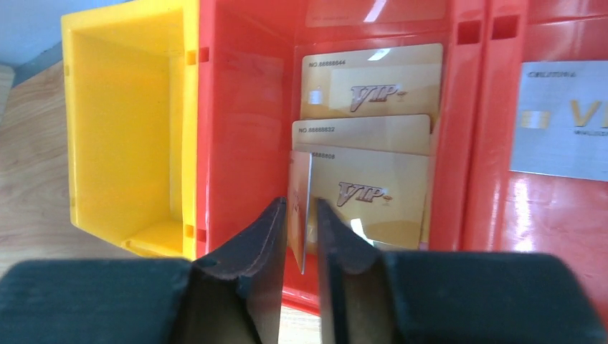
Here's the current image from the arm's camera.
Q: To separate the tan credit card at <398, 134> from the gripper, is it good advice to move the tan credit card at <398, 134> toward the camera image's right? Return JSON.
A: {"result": "yes"}
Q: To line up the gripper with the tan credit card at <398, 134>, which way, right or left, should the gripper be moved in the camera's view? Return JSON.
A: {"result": "right"}
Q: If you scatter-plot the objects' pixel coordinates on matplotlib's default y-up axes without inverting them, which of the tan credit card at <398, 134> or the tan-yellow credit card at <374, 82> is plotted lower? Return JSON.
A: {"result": "the tan-yellow credit card"}
